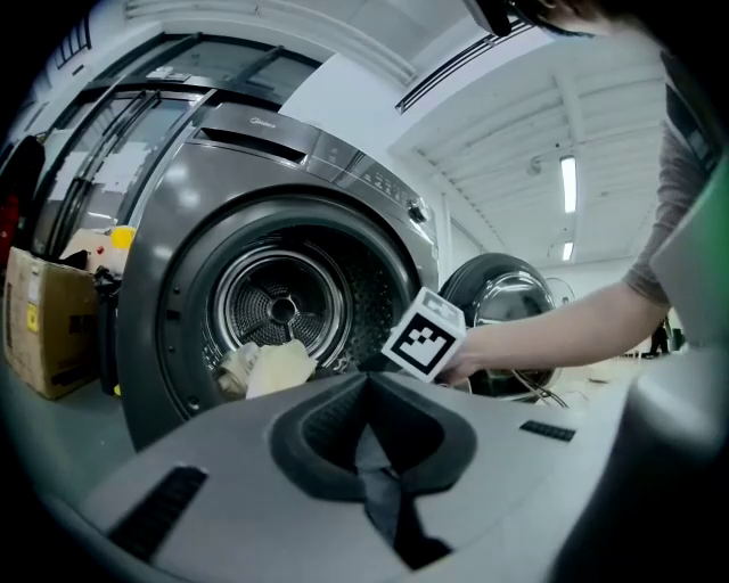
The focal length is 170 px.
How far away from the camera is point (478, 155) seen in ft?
5.288

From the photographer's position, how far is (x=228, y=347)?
0.493 m

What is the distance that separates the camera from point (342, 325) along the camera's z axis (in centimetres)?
75.2

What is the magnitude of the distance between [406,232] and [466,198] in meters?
3.026

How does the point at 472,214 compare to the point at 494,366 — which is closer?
the point at 494,366

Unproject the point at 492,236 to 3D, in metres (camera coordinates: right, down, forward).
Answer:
(2.880, -1.197, 3.259)

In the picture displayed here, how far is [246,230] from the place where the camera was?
0.199 meters

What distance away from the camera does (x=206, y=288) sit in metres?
0.172

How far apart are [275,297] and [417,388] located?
26.40 inches

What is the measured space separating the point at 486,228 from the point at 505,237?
30.51 inches

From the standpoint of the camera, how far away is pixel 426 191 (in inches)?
77.91

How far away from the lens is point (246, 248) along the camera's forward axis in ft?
1.791

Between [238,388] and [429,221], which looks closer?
[238,388]

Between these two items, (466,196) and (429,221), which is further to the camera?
(466,196)

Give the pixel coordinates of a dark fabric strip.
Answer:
(381,500)

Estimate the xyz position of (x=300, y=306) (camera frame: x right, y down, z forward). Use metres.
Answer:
(-0.267, 0.073, 0.691)

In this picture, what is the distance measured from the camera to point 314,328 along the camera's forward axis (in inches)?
28.35

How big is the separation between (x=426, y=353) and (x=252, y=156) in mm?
345
